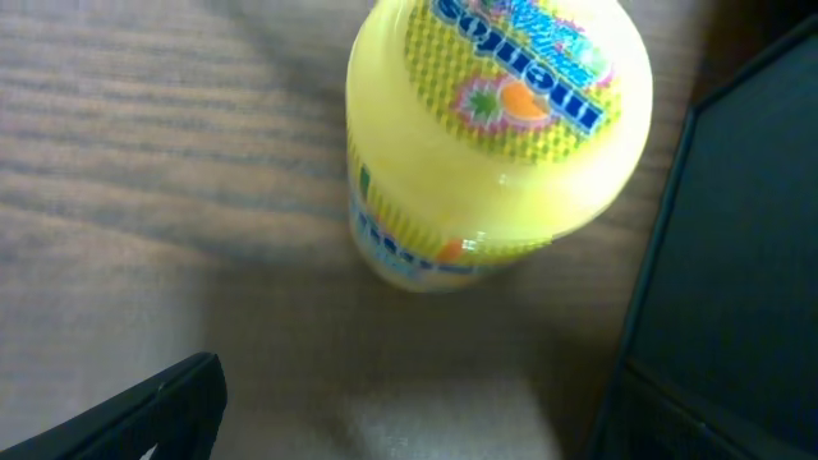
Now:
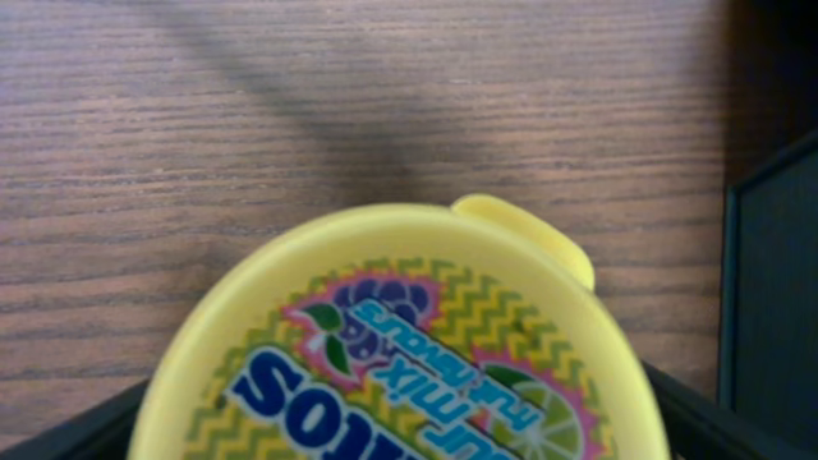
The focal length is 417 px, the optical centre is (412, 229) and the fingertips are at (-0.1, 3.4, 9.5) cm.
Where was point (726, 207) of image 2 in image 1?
[688, 128]
